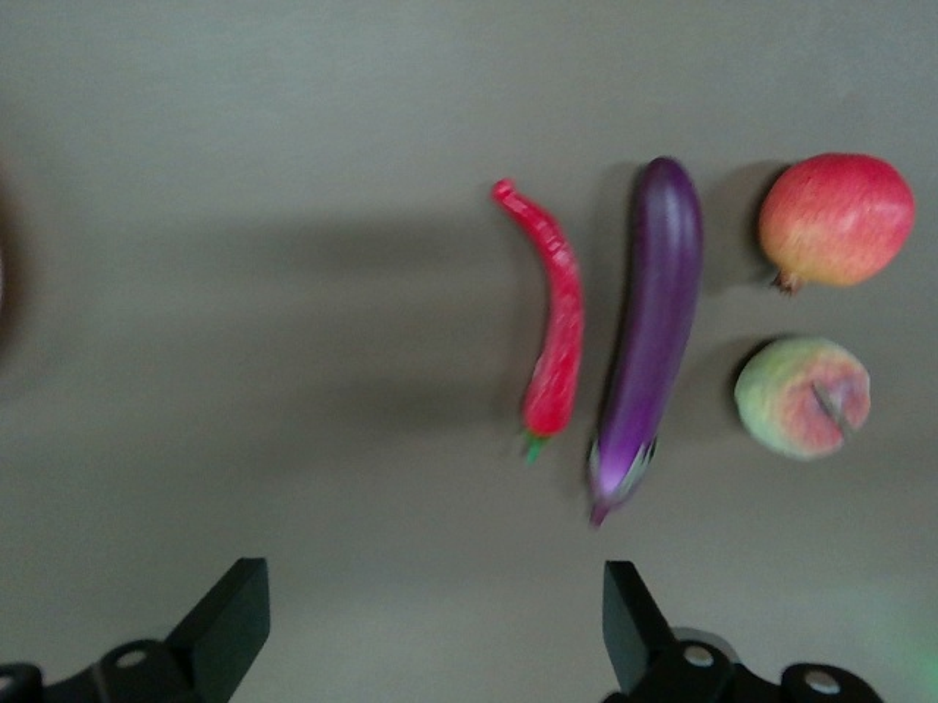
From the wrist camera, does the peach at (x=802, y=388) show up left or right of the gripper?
right

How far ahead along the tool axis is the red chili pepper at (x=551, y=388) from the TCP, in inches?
7.4 inches

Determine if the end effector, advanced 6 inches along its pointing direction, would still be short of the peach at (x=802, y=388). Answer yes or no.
yes

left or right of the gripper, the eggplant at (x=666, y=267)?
right

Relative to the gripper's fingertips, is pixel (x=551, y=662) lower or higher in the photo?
lower

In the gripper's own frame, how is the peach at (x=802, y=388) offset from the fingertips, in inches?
right: 8.8 inches; up: 1.0 inches; forward: 8.1 inches

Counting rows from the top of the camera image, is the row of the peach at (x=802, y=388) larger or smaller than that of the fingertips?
smaller

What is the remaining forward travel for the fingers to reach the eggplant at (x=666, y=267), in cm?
17.4 centimeters

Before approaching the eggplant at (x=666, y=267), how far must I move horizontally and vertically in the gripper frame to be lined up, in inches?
right: 4.8 inches; up: 3.9 inches

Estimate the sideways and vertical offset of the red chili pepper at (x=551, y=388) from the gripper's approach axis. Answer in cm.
right: 5.8 centimeters; up: 2.7 centimeters

